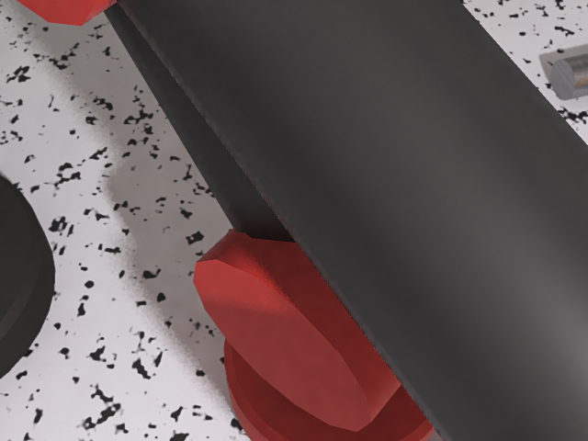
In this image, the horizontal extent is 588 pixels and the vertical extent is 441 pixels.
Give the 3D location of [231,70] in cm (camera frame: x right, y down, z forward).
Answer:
(-1.3, -3.2, 15.5)

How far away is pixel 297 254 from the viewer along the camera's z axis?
236 mm

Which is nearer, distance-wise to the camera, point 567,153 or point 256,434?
point 567,153

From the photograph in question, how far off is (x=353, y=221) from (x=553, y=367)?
0.04 m

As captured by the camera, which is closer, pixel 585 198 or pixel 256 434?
pixel 585 198

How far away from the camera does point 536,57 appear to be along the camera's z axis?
0.50m

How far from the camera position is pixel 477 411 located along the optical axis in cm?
13.9

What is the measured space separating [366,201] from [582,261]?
0.135 feet

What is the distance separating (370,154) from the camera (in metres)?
0.14

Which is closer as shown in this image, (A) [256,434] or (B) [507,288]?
(B) [507,288]

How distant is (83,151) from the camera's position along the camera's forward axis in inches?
17.65

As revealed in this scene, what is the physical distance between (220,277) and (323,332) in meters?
0.05

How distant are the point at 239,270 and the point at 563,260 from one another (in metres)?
0.12

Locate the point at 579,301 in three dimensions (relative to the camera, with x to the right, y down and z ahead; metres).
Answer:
(0.051, 0.014, 0.130)

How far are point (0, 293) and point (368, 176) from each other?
0.27 metres

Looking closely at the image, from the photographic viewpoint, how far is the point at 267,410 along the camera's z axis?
323 millimetres

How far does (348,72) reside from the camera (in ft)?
0.47

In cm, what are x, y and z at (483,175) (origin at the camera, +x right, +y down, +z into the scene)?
(3.5, -0.8, 13.6)

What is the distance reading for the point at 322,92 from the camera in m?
0.14

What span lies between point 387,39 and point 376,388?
0.427ft

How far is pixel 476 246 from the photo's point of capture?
135 mm
